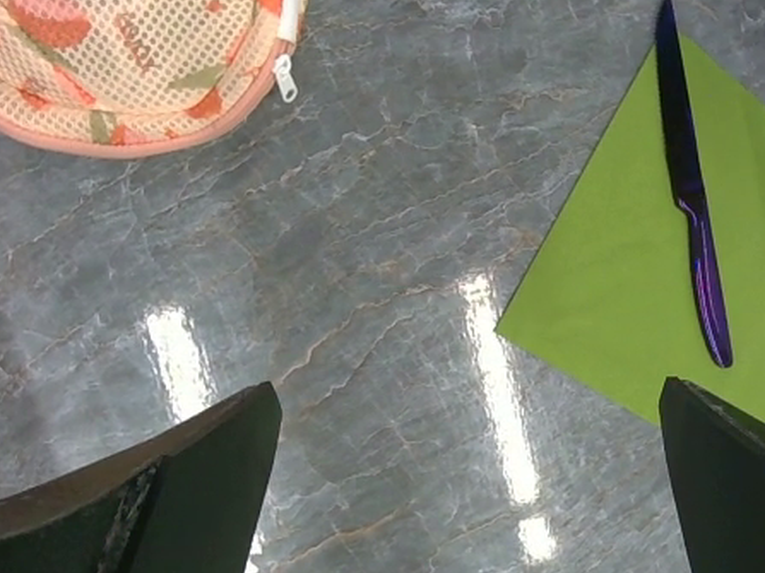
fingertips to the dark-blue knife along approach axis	23.8 cm
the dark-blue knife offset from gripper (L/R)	Right 11.9 cm
